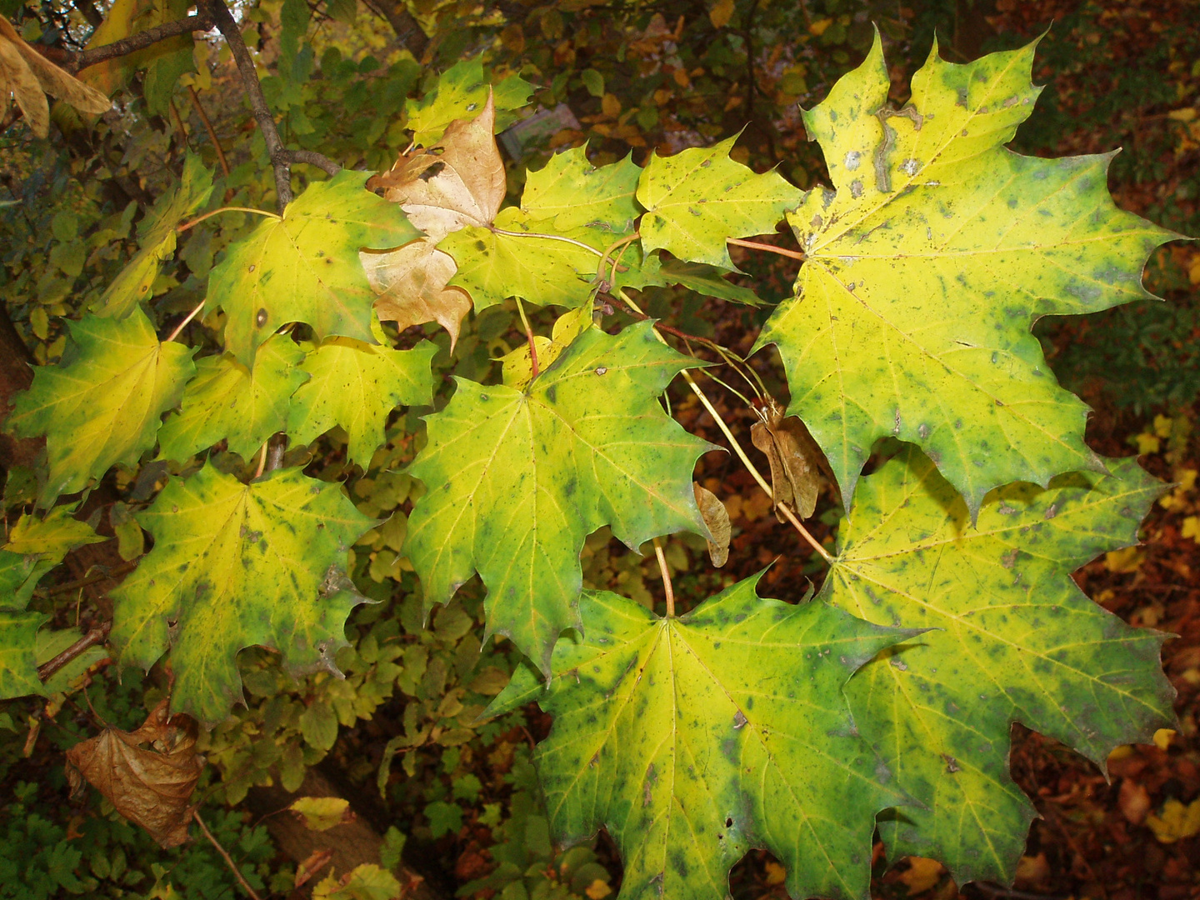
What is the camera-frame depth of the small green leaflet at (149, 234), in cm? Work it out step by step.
Edge pixels: (199, 157), (99, 316)
Physical size parallel to the image plane ≈ 7.6 cm
Size in the image = sqrt((199 - 99)^2 + (316 - 157)^2) = 188 px
Focal length ≈ 1080 px
Distance = focal length * physical size / size in the image = 1080 * 7.6 / 188 = 43.7 cm
